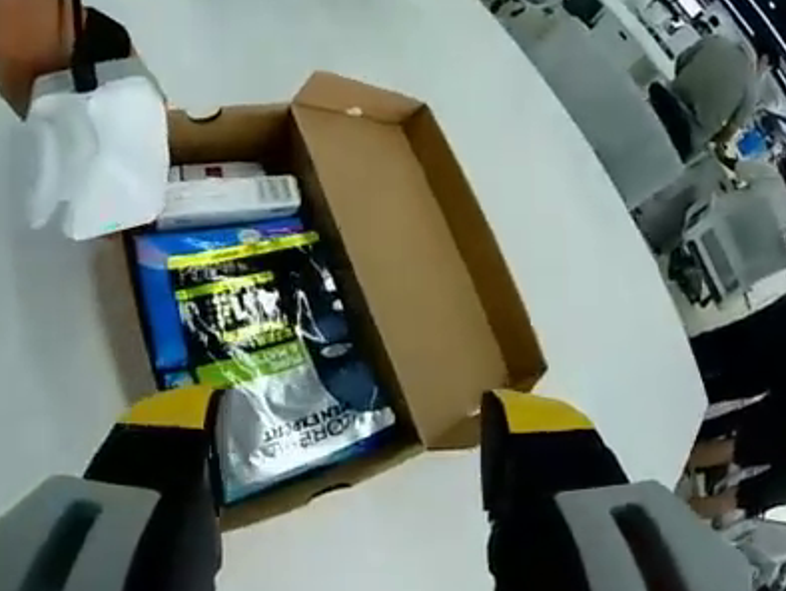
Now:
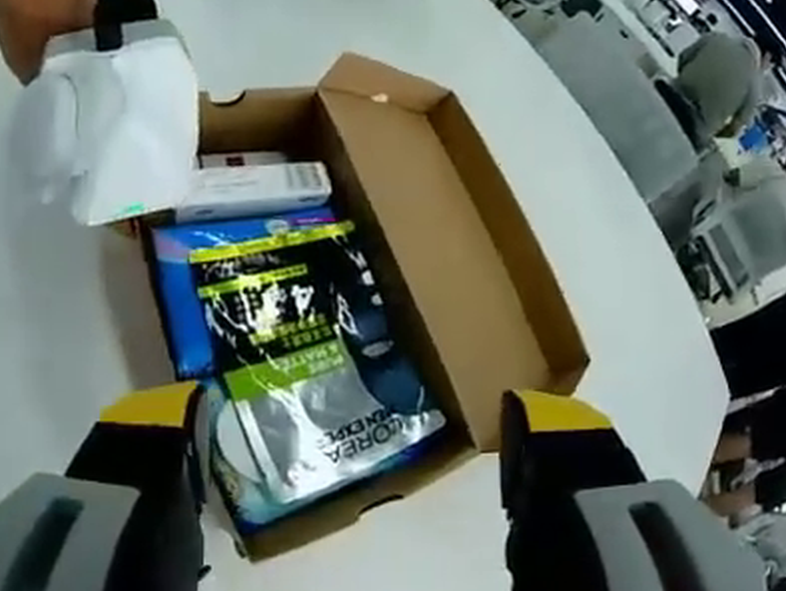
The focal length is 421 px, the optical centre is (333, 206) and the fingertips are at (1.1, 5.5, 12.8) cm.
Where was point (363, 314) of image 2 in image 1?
[324, 318]
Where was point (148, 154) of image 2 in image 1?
[124, 186]
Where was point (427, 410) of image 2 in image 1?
[379, 407]
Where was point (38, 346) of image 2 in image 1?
[35, 345]
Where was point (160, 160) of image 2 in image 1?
[135, 190]
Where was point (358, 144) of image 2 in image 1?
[324, 162]
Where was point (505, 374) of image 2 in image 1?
[463, 377]
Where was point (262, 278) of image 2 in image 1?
[232, 283]
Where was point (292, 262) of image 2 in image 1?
[259, 269]
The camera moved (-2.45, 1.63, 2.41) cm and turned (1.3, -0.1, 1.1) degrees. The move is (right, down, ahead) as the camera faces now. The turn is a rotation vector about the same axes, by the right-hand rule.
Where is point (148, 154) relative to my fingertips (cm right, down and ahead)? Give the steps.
Same point in image 1: (124, 186)
Lens distortion: large, but it mostly cancels out here
Without the rotation = (124, 186) rotated by (-1.3, 0.1, -1.1) degrees = (125, 200)
Shift in y = 200 - 154 = 46 px
Pixels from centre = 200 - 206 = -6 px
Depth = (focal length · move down - pixels from centre · move ahead) / shift = (421 · 1.63 - (-6) · 2.41) / 46 = (686.23 - (-14.46)) / 46 = 700.69 / 46 = 15.2 cm
Right of the camera ≈ -7.2 cm
Down from the camera ≈ -2.0 cm
Offset = (right, down, depth) - fingertips = (-7.2, -2.0, 15.2) - (1.1, 5.5, 12.8) = (-8.3, -7.5, 2.4) cm
Between the fingers? no
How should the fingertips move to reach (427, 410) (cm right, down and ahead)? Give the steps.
Same point in image 1: (379, 407)
Lens distortion: too large to triangulate
Depth by eye ≈ 24.2 cm
Right of the camera ≈ 6.0 cm
Down from the camera ≈ 13.0 cm
Offset = (right, down, depth) - fingertips = (6.0, 13.0, 24.2) - (1.1, 5.5, 12.8) = (4.9, 7.5, 11.4) cm
Between the fingers? no
